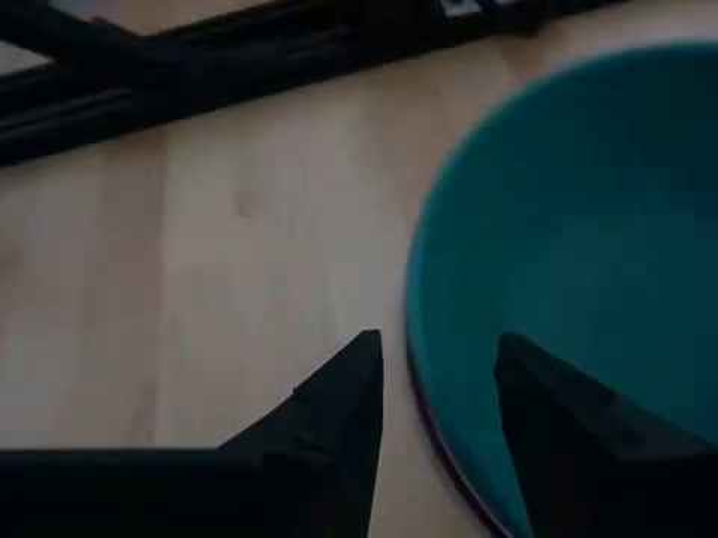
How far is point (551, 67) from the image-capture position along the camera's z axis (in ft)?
0.92

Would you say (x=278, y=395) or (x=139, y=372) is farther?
(x=139, y=372)

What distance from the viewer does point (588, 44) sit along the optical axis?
28.6 cm

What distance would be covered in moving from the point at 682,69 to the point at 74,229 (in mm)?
310

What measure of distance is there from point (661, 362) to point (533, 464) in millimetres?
112

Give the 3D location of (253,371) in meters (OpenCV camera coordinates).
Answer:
(-0.047, 0.046, 0.219)

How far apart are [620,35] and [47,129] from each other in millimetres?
367

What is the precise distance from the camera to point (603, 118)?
0.17 metres

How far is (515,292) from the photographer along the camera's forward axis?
0.17 m

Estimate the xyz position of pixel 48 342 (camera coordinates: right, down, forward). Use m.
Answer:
(-0.156, 0.037, 0.252)

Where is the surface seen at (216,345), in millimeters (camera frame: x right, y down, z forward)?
(-66, 36, 231)

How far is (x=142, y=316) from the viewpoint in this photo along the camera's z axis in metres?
0.25

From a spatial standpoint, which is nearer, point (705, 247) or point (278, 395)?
point (705, 247)

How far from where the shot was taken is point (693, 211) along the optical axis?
0.17 metres

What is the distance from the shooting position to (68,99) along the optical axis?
338 mm

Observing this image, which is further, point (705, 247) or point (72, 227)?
point (72, 227)

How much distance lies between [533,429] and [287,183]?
22.2 centimetres

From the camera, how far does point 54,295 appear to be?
268 millimetres

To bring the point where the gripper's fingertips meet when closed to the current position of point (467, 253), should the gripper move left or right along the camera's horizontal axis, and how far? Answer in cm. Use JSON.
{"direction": "right", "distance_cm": 2.0}

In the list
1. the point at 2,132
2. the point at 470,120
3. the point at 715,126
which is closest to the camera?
the point at 715,126

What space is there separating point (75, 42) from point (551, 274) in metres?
0.28

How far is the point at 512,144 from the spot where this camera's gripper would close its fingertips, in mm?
97

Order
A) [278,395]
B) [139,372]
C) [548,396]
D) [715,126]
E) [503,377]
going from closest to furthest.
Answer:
[548,396], [503,377], [715,126], [278,395], [139,372]

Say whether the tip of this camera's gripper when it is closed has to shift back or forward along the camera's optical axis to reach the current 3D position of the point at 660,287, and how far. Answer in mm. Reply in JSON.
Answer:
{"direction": "forward", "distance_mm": 62}

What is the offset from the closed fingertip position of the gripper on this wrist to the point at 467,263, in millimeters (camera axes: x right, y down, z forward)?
(20, -21, 53)

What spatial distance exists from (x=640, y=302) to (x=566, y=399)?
0.12 metres

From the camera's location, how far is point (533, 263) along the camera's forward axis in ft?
0.58
